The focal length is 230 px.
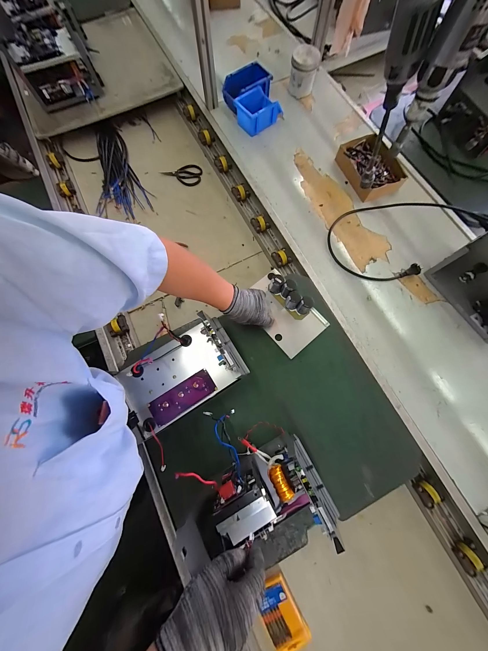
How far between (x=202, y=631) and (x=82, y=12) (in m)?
2.53

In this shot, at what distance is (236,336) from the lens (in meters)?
0.62

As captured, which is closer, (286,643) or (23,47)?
(286,643)

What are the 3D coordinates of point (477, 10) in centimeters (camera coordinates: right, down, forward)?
(22.0, -29.6, 21.4)

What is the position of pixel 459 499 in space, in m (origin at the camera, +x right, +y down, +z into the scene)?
(0.515, 0.415, 0.541)

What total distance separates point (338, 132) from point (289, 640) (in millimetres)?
1506

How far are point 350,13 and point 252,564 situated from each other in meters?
1.52

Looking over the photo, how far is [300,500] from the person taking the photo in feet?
1.55

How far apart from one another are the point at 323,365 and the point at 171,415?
41.5cm

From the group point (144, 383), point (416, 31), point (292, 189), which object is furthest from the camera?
point (292, 189)

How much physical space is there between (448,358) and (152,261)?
77.9cm

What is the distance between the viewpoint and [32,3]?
0.82 meters

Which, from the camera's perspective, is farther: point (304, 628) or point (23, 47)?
point (23, 47)

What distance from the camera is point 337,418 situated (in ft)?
1.97

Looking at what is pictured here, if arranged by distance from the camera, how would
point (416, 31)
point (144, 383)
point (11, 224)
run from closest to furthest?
point (11, 224) → point (416, 31) → point (144, 383)

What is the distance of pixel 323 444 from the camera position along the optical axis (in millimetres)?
579

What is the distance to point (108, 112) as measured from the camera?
888 mm

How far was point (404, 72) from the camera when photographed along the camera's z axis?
0.867 ft

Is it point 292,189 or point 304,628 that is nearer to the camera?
point 304,628

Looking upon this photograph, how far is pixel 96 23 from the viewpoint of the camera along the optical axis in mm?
1158

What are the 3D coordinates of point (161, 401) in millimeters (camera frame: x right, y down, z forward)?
(-169, 155, 464)

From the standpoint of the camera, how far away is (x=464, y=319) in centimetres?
65.9

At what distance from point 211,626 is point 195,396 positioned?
0.30m
